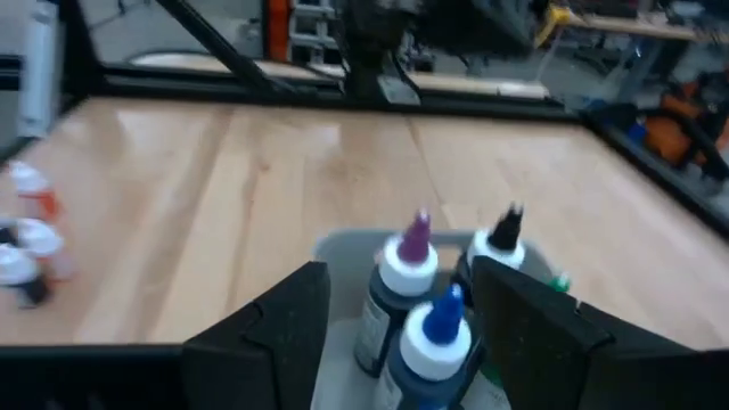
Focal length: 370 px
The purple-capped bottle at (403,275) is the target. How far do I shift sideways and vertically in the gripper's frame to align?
It's 0.7 cm to the right and 3.5 cm down in the gripper's frame.

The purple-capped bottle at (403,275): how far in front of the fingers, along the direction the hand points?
About 5.6 cm, forward only.

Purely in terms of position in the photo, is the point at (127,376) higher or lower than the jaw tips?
In the photo, the point at (127,376) appears lower than the jaw tips.

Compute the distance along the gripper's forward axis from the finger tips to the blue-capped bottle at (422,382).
2.2 cm or so.

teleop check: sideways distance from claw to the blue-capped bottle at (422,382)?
It comes to 1.2 cm to the right.

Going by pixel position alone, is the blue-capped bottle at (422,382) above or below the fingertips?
The blue-capped bottle at (422,382) appears below the fingertips in the image.

